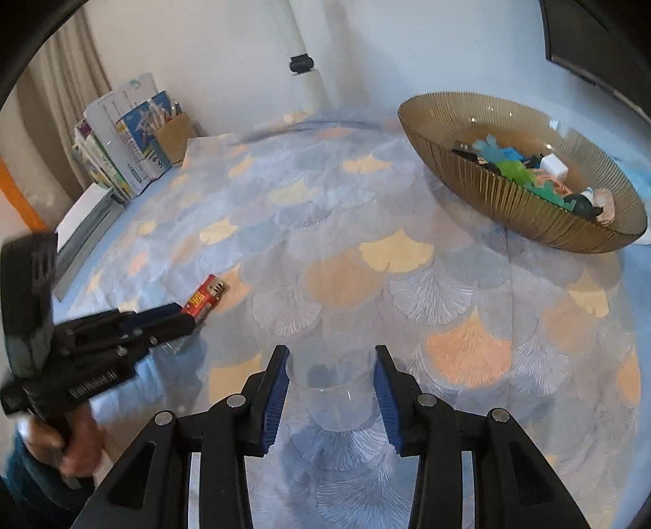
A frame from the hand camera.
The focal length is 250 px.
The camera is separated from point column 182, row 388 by 15 centimeters.
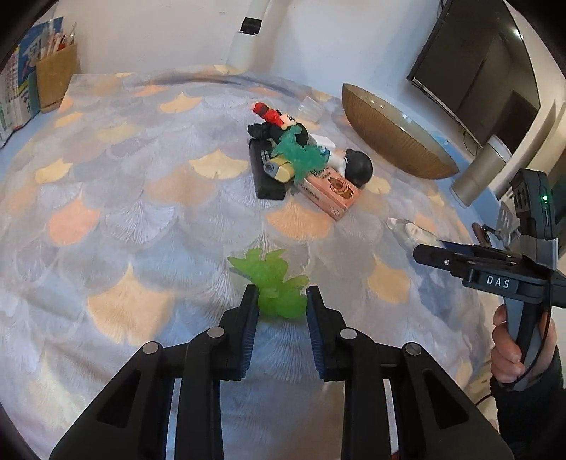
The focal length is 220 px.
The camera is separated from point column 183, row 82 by 26 centimeters.
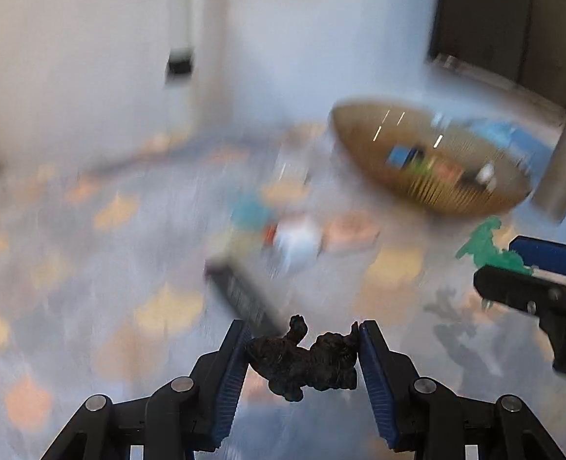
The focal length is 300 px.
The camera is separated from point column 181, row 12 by 26 centimeters.
